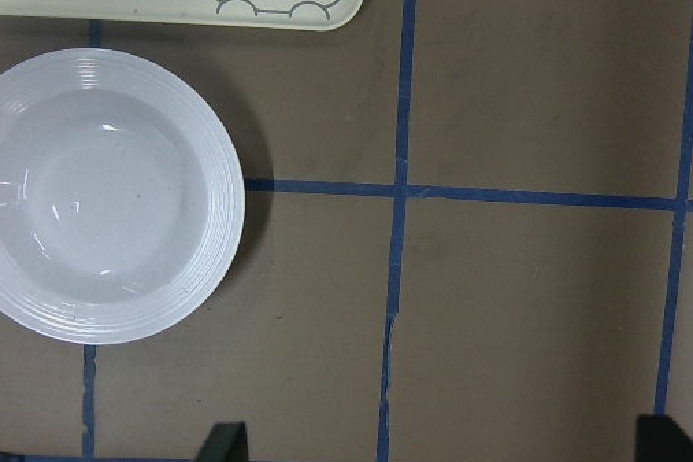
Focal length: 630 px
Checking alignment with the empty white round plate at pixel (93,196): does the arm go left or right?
left

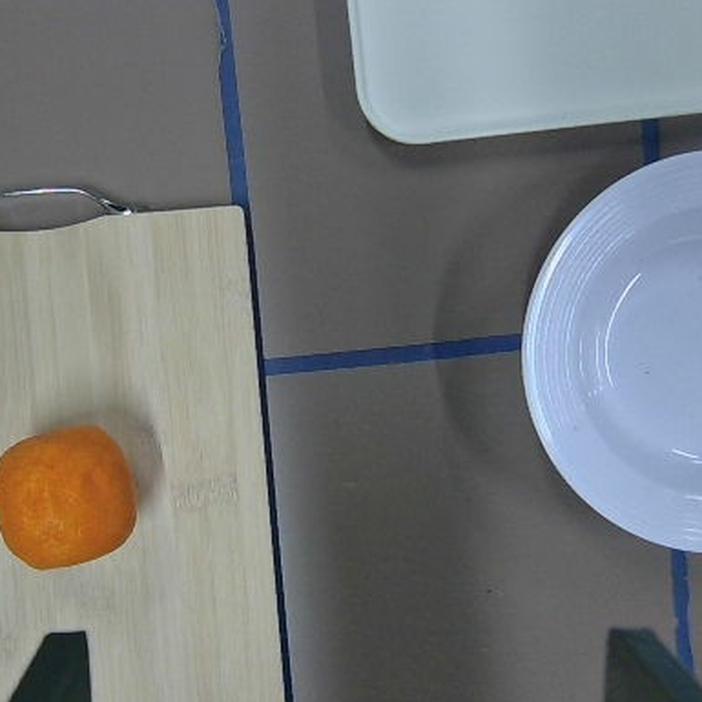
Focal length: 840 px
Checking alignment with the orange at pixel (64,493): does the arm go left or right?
left

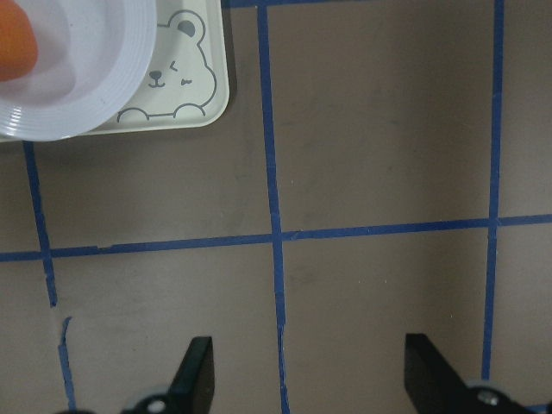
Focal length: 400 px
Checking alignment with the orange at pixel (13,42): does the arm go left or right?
left

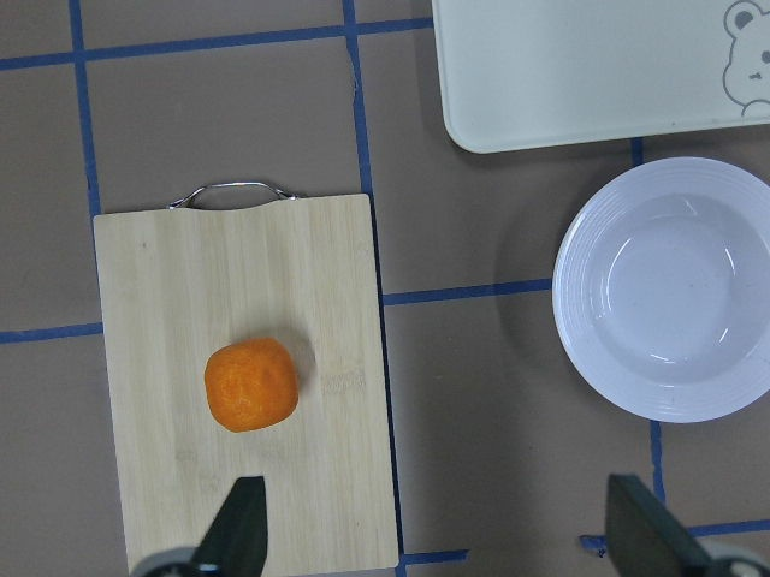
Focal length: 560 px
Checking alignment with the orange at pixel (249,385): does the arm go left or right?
left

